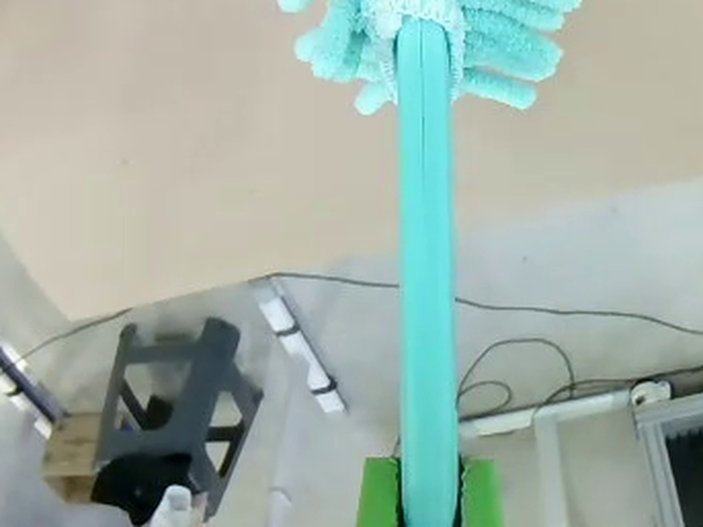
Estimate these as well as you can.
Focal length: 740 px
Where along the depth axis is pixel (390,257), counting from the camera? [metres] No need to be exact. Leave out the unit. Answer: 1.7
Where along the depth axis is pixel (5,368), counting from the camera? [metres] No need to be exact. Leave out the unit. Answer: 2.1
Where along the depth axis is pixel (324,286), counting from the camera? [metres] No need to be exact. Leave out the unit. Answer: 1.8
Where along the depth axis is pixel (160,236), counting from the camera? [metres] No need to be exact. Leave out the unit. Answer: 0.6
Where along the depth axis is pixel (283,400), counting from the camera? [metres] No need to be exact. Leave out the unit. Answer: 2.0
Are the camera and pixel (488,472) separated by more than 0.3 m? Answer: Nope
